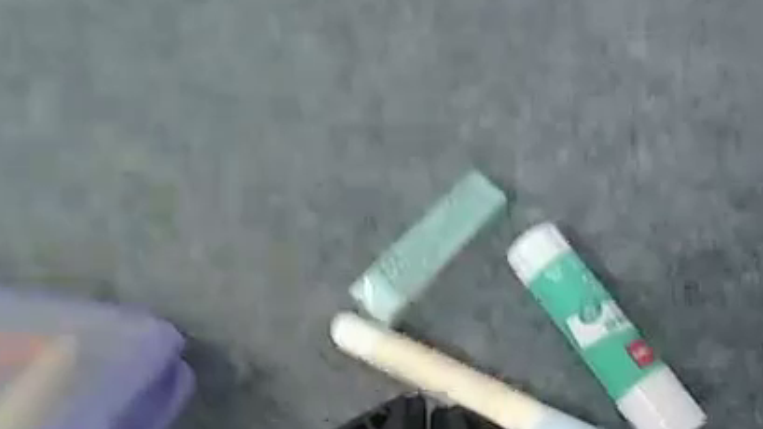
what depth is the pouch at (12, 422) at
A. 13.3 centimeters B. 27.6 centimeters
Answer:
B
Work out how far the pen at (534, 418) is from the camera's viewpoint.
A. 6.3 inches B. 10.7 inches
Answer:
B
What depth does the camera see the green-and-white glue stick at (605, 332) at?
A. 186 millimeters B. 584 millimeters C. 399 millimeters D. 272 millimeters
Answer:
D
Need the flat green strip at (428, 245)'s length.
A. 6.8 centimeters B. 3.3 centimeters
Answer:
A
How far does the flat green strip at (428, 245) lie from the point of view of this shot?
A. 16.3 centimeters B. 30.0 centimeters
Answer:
B
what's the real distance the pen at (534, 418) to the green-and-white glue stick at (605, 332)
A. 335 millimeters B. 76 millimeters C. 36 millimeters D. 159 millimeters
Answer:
C
